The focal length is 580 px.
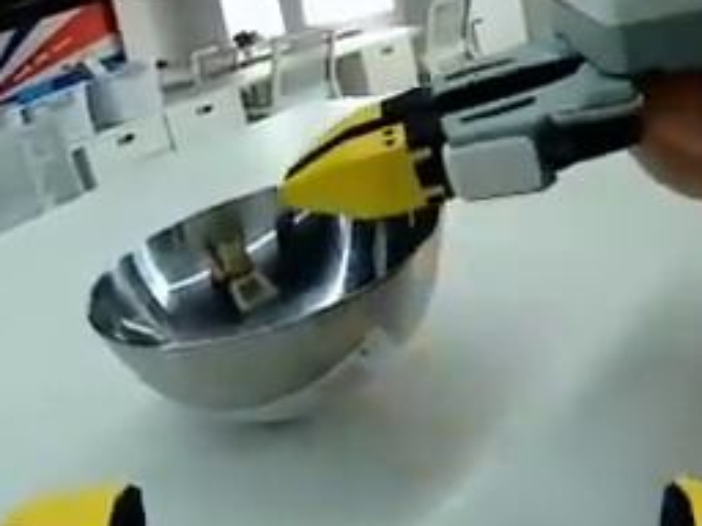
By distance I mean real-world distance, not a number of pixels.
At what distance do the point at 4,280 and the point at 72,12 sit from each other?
6.83m

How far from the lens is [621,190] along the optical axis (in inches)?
18.63

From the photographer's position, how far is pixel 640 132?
0.17 m

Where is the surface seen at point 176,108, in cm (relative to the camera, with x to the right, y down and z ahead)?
(-78.1, -66.9, 242.2)

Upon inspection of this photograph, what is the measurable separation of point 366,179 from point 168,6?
23.448 ft

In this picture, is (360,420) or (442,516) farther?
(360,420)

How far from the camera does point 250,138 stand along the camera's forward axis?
3.790 ft

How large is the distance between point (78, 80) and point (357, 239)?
247.6 cm

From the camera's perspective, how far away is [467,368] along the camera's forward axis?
0.32 meters

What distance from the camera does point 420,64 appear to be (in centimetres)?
336.4

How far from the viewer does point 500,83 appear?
0.22 m

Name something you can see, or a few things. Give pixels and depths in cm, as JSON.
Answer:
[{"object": "white table", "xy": [610, 343], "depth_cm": 29.6}]

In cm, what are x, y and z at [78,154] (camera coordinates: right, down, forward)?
(-115.3, -42.9, 221.2)

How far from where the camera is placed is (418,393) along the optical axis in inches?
12.09

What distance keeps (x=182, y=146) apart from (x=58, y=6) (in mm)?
5271

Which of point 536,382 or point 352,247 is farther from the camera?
point 352,247

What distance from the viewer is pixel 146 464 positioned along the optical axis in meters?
0.30
